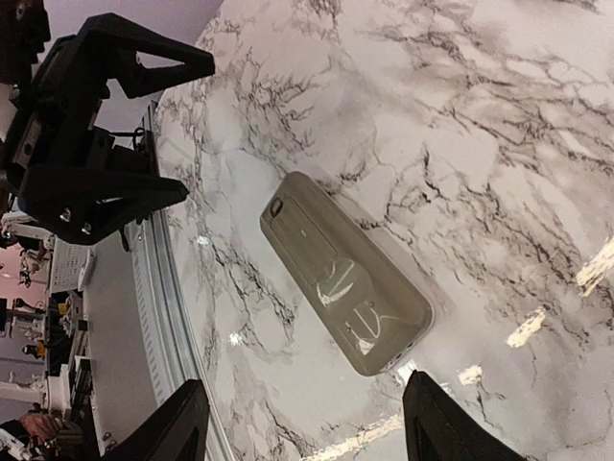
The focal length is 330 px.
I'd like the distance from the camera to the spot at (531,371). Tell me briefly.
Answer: 10.5 centimeters, roughly.
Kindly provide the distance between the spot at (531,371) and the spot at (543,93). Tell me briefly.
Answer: Just about 12.7 centimeters.
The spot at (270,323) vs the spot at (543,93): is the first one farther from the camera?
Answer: Yes
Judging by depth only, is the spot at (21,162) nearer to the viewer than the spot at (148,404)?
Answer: Yes
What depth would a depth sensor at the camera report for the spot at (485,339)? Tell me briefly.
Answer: Around 12.4 centimeters.
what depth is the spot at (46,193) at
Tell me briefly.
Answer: The camera is 11.5 centimeters from the spot at (46,193).
